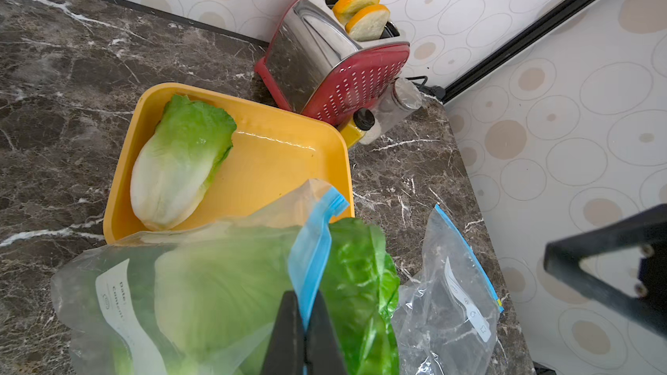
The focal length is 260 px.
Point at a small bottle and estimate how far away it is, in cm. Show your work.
Pixel: (399, 101)
Endpoints: (376, 101), (396, 124)
Span in the image = √((396 − 376)² + (124 − 101)²) = 30 px
Physical span ≈ 6.2 cm
Distance from the camera = focal length × physical span ÷ span in the image = 260 × 6.2 ÷ 30 = 53.7 cm
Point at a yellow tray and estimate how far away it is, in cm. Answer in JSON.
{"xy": [289, 148], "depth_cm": 53.0}
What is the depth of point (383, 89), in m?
0.605
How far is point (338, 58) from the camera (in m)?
0.421
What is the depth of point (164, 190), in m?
0.329
